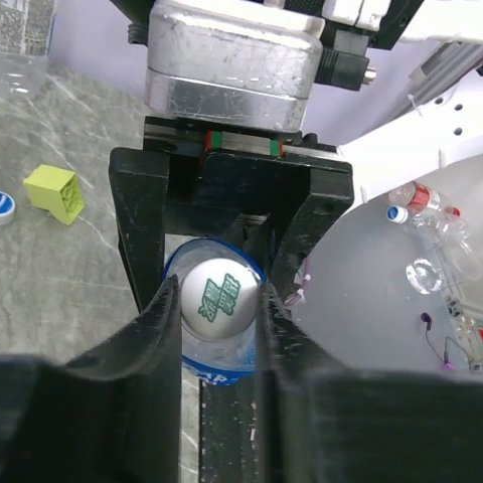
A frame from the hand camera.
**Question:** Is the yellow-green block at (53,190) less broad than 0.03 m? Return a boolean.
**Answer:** false

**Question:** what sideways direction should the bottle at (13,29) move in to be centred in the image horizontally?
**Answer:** right

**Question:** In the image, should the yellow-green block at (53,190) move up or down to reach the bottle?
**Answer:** up

